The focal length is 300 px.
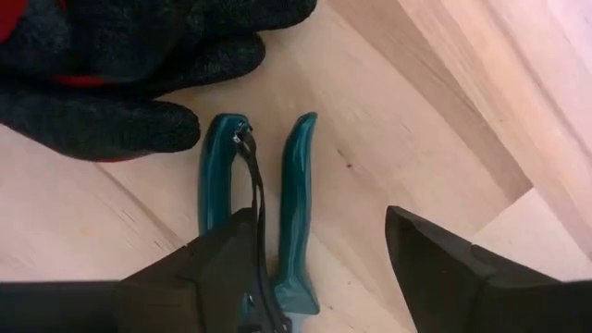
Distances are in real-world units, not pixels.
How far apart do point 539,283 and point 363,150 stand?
0.083m

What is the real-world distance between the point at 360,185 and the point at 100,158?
102 mm

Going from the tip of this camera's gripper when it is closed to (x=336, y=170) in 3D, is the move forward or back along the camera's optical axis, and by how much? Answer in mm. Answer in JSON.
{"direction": "forward", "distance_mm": 26}

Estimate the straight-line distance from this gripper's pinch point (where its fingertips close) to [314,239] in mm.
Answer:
36

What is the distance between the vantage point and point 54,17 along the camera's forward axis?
7.3 cm

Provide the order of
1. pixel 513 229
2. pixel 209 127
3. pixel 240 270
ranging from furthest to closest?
pixel 513 229, pixel 209 127, pixel 240 270

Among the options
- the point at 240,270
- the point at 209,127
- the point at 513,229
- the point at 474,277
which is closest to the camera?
the point at 474,277

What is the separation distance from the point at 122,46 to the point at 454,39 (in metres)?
0.124

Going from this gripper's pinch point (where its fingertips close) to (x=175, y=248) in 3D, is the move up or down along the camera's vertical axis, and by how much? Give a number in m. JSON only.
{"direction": "down", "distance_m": 0.019}

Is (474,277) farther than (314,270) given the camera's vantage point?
No

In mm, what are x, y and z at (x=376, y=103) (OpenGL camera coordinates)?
(36, 28, -129)

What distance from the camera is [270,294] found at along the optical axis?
132 mm

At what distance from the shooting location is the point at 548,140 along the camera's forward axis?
135 mm

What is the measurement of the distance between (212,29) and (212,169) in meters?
0.051

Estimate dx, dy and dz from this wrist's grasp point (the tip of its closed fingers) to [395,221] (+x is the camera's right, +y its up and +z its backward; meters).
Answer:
(0.023, 0.001, 0.012)

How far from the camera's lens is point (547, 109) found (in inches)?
5.19

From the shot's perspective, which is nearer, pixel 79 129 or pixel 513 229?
pixel 79 129

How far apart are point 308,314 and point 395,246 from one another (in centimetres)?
7.5

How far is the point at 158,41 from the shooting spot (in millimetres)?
80

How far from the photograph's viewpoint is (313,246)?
0.142 meters

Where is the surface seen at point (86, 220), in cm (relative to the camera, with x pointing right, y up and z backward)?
(-9.5, -2.4, -13.6)

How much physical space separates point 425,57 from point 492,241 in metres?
0.095

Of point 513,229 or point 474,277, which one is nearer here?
point 474,277

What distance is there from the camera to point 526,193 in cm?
14.0

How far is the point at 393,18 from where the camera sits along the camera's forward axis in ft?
0.399

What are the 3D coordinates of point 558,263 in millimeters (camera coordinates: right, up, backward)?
(133, -48, -149)

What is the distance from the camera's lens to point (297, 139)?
123 mm
